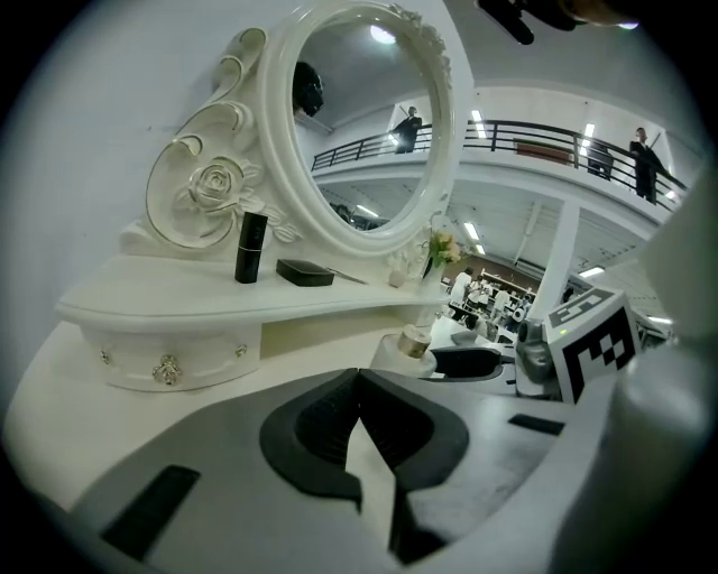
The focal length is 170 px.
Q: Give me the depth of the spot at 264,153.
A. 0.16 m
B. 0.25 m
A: A
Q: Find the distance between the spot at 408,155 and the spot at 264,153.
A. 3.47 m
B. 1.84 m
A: A
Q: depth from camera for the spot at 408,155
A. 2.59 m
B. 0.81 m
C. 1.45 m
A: A
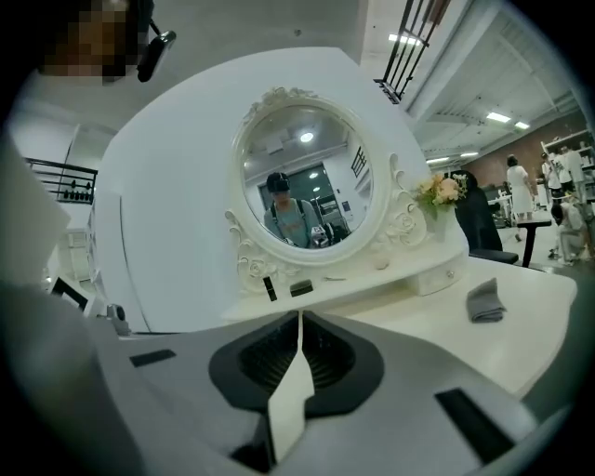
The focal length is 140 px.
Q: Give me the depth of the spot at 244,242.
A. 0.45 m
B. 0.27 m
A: A
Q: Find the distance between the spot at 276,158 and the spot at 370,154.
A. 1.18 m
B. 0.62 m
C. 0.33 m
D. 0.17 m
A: C
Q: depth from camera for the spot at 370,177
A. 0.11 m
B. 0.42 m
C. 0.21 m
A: B
